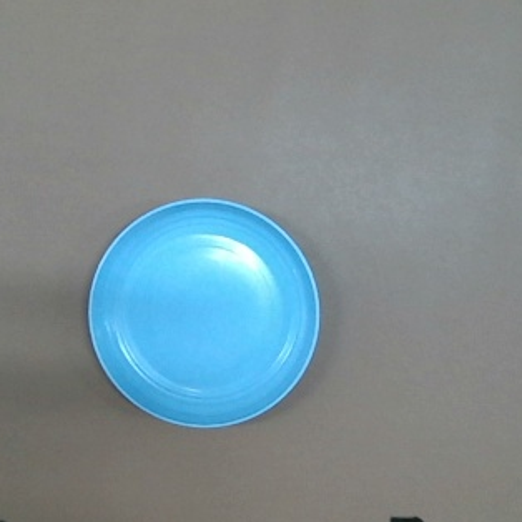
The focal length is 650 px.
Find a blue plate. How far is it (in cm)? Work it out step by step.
Location: (203, 306)
Endpoints: (90, 313), (318, 313)
Apparent span = 318 - 90 = 228 px
Physical span ~ 19.6 cm
Distance from the camera = focal length * physical span / apparent span = 650 * 19.6 / 228 = 55.9 cm
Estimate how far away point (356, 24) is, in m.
0.546
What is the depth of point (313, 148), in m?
0.557
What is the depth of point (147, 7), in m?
0.548
